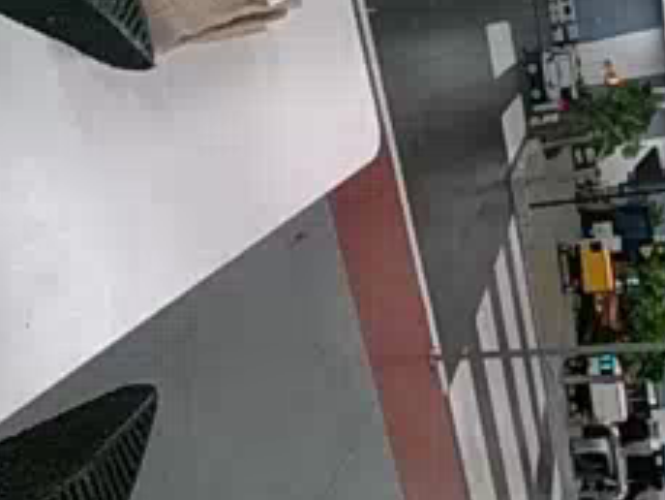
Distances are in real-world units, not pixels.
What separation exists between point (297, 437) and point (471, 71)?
414.7 cm

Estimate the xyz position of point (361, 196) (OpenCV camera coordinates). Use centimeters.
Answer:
(15.1, -26.9, 312.5)

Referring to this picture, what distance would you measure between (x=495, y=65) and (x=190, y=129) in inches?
264.30

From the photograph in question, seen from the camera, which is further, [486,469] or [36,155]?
[486,469]

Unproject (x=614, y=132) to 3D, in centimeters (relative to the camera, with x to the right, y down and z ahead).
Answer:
(393.9, -164.6, 836.5)

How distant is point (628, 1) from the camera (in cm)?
1240.3

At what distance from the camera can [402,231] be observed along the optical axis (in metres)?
3.451

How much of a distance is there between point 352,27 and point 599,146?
8791 millimetres

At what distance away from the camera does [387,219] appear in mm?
3340

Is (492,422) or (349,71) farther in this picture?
(492,422)

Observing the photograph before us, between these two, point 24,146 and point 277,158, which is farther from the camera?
point 277,158

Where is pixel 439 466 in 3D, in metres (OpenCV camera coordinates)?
(0.614, 1.220, 3.561)

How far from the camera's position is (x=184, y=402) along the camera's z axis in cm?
176.7

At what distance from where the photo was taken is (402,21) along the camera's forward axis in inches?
147.44

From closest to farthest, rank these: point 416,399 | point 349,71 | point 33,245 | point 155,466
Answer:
point 33,245, point 349,71, point 155,466, point 416,399

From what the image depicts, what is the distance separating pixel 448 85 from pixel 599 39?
394.23 inches

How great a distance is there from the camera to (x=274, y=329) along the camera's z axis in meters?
2.202

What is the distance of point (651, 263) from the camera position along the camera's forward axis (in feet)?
36.879

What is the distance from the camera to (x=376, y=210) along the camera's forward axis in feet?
10.641

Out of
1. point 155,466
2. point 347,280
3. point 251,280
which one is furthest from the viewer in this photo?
point 347,280

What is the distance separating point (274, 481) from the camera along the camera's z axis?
211.4 cm

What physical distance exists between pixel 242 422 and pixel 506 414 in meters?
3.561

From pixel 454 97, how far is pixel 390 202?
5.802ft
